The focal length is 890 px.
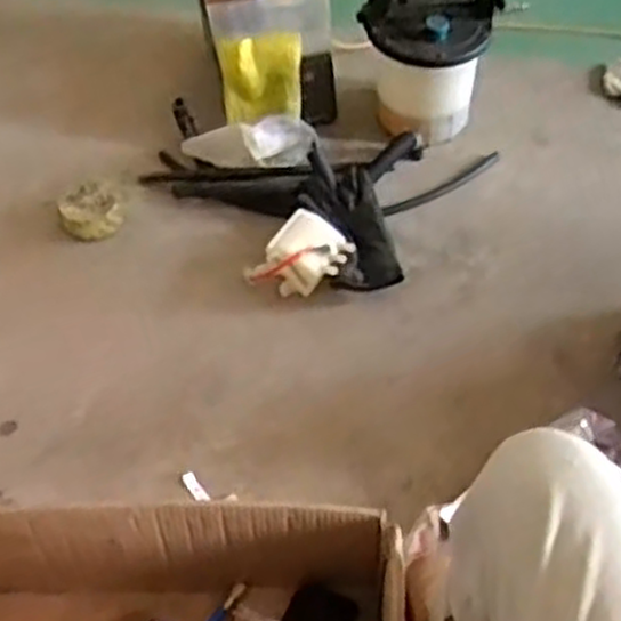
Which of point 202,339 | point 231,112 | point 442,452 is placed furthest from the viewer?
point 231,112

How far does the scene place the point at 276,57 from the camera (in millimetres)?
1384

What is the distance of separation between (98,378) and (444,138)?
659mm

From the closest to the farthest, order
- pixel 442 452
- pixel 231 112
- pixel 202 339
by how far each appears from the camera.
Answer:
pixel 442 452 < pixel 202 339 < pixel 231 112

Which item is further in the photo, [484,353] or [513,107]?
[513,107]

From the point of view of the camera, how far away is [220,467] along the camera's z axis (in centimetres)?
115.1

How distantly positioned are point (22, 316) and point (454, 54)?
72.3 cm

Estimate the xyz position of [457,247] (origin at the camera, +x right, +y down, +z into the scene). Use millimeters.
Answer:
(218, -93, 1321)

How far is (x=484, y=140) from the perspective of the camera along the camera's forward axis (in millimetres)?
1446

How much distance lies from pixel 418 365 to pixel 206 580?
38.7 cm

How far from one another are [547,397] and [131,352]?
0.570 m

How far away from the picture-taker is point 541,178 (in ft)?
4.540

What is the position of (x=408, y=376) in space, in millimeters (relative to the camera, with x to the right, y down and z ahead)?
(130, 87, 1175)

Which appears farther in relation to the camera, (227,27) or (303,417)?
(227,27)

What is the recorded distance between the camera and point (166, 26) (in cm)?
160.4

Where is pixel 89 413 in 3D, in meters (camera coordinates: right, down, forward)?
(-0.293, 0.140, 1.222)

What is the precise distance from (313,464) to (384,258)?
32.6 centimetres

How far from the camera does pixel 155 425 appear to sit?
3.954ft

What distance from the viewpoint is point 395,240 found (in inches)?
52.52

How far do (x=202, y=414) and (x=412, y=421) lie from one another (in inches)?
10.99

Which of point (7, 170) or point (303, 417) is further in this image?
point (7, 170)

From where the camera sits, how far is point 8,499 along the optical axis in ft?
3.719

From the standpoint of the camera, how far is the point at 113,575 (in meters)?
1.007
